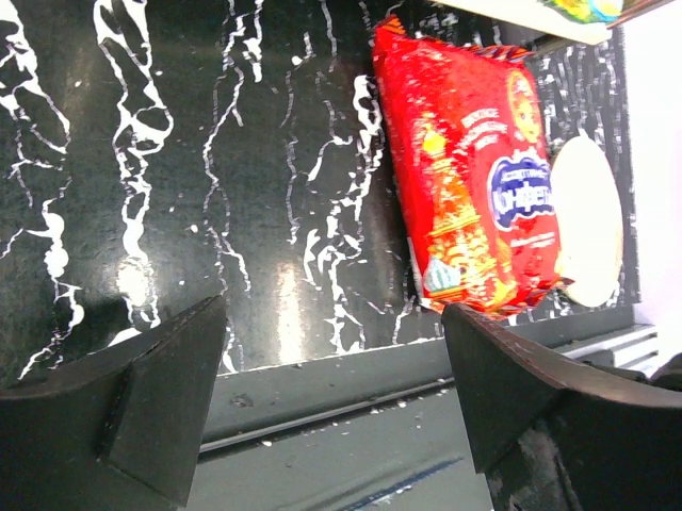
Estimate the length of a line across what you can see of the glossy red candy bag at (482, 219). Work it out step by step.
True size ≈ 21.4 cm
Edges: (448, 44), (501, 315)
Apparent size = √((501 − 448)² + (315 − 44)²) = 276 px
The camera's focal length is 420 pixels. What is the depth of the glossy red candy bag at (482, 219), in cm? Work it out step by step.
Distance from the camera = focal length × true size / apparent size = 420 × 21.4 / 276 = 32.6 cm
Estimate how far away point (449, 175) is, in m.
0.293
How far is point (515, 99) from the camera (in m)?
0.354
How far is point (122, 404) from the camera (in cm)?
7.5
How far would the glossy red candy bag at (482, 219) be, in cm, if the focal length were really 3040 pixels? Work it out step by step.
Distance from the camera = focal length × true size / apparent size = 3040 × 21.4 / 276 = 235.7 cm
